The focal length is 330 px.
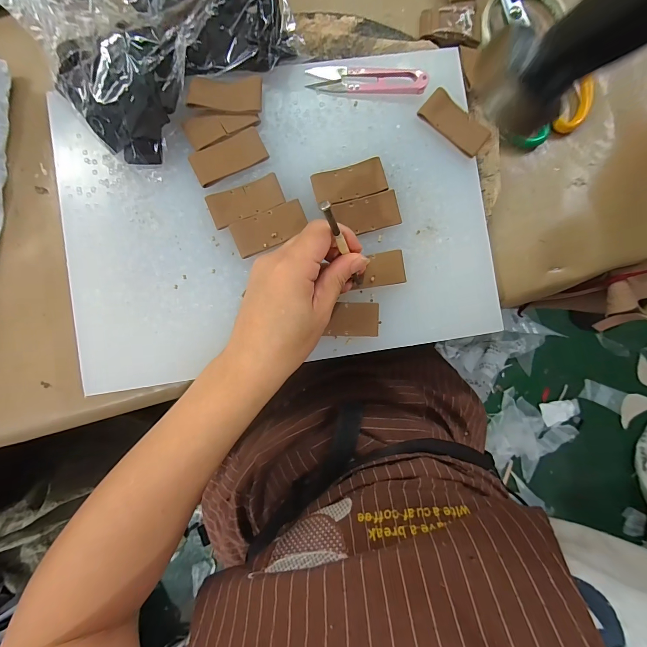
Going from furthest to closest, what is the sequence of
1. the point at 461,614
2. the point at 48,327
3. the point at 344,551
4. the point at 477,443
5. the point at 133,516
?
the point at 477,443
the point at 48,327
the point at 344,551
the point at 133,516
the point at 461,614

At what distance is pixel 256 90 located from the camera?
265 millimetres

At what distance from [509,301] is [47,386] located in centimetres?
43.5

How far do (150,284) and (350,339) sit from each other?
6.72 inches

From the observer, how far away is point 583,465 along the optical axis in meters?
1.019

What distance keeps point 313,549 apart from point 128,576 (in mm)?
125

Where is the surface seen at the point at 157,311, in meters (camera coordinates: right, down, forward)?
(-0.136, -0.009, 0.267)

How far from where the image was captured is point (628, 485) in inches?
40.36

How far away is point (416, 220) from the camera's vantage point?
0.281m

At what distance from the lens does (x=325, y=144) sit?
278 millimetres

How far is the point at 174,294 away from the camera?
0.269 metres

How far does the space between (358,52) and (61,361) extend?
39.1cm

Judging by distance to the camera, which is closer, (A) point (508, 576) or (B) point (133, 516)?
(A) point (508, 576)

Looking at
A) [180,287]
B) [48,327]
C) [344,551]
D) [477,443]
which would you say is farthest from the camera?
[477,443]

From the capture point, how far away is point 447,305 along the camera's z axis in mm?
281

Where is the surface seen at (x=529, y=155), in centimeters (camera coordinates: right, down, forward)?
(20.4, -16.6, 32.4)

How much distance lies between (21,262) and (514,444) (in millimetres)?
1200

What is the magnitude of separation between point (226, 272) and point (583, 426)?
4.010 ft

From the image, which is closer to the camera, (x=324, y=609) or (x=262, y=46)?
(x=324, y=609)

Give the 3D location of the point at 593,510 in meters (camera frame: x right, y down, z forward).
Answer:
(0.825, 0.572, 0.997)

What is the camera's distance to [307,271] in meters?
0.203

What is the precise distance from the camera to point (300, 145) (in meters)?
0.276

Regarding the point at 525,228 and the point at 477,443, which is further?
the point at 477,443
